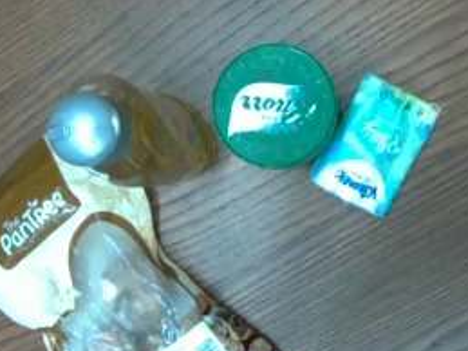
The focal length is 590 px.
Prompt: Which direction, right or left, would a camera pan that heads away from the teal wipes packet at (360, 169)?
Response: left

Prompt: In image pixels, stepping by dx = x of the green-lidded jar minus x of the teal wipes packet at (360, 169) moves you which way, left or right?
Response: left

